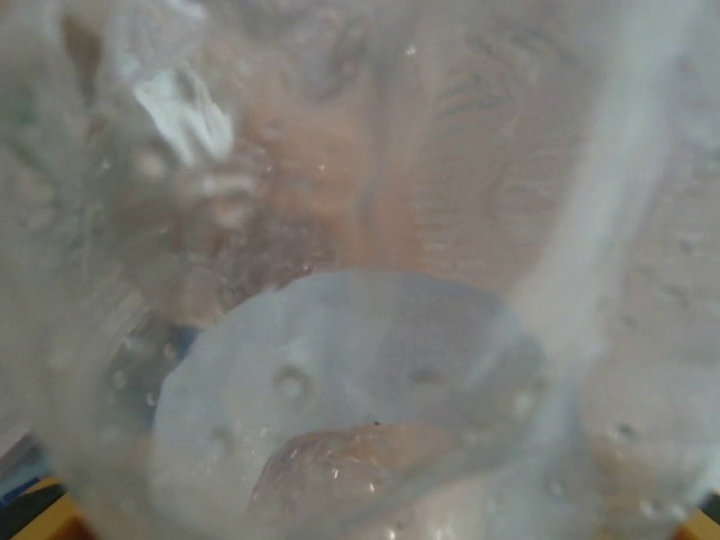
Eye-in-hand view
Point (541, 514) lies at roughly 0.06 m from the camera.
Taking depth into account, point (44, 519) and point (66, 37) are 0.18 m apart.
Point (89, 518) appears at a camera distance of 0.06 m.
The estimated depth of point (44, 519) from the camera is 0.06 m.
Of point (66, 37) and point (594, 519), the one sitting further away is point (66, 37).
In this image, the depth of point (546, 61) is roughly 0.21 m.
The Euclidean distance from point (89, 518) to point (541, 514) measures 0.06 m.
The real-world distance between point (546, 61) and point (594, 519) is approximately 0.21 m.
